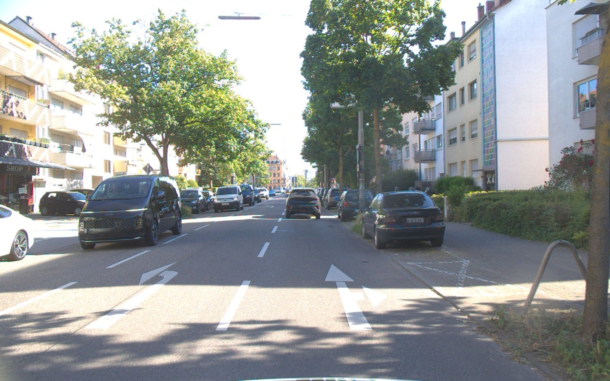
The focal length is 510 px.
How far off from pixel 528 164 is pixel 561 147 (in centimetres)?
684

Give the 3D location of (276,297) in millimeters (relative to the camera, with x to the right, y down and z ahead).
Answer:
(-471, 1479, 7199)

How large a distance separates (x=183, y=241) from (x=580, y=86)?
22559mm

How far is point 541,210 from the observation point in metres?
13.5

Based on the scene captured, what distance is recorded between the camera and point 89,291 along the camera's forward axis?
7684mm

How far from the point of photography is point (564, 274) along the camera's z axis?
27.6 ft

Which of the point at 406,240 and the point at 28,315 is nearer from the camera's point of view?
the point at 28,315

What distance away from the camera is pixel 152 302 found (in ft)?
22.4

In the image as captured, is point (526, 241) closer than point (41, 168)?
Yes

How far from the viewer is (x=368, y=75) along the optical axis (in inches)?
614

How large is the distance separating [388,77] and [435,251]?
18.3 ft

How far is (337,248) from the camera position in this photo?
13.1m

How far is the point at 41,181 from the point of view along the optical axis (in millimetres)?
38360

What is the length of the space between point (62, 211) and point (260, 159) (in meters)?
48.6

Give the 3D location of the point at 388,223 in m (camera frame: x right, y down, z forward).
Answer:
(1.90, 0.85, 12.49)

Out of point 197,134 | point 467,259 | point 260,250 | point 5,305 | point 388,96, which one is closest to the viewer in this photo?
point 5,305

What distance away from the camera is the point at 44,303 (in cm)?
709

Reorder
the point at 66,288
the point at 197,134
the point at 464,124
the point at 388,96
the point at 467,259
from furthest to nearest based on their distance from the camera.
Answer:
1. the point at 464,124
2. the point at 197,134
3. the point at 388,96
4. the point at 467,259
5. the point at 66,288

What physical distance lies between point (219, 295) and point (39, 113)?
33405 mm

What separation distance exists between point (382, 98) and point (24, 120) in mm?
28343

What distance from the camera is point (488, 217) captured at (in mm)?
17309

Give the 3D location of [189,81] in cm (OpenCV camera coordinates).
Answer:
(-748, -626, 3184)
